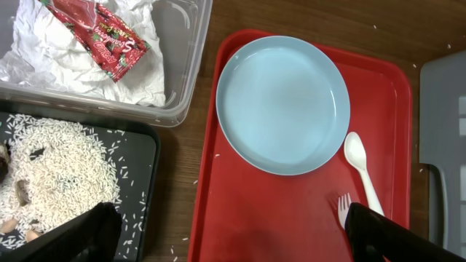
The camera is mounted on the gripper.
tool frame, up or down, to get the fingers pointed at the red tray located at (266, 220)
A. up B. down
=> B
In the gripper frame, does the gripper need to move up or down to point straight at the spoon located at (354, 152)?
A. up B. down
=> B
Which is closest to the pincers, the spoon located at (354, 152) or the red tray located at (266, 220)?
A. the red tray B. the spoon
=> A
